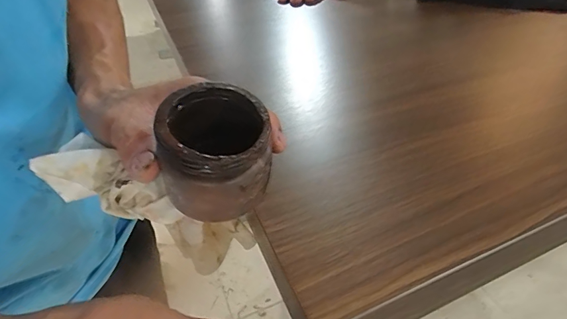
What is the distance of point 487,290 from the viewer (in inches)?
48.86

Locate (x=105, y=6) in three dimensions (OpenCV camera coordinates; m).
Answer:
(-0.161, -0.141, 0.361)

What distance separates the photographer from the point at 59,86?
0.984 feet

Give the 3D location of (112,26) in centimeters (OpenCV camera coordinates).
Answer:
(-15.2, -12.1, 35.4)

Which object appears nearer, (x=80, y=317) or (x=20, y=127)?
(x=80, y=317)

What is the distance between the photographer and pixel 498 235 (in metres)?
0.22

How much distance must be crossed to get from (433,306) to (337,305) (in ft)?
0.22

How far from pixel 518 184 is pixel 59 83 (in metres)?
0.35

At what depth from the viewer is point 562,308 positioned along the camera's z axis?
3.894 ft

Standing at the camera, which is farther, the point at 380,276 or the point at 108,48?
the point at 108,48

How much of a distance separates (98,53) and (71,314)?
0.20 metres

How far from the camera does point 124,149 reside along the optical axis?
0.656 feet

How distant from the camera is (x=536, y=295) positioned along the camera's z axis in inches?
48.39

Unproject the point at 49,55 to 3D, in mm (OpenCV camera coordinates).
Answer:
(-162, -72, 278)

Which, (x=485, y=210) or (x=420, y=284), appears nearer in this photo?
(x=420, y=284)

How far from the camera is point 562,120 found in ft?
1.06

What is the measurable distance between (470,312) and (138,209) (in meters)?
1.32

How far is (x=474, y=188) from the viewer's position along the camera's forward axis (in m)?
0.27

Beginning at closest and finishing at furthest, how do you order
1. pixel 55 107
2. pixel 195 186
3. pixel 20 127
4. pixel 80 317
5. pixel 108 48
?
pixel 195 186 → pixel 80 317 → pixel 20 127 → pixel 55 107 → pixel 108 48

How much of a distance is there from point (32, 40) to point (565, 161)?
39.3 cm

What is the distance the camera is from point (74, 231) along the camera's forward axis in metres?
0.36

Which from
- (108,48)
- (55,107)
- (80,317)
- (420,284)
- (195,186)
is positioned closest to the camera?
(195,186)

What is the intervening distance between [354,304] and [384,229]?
0.06 m
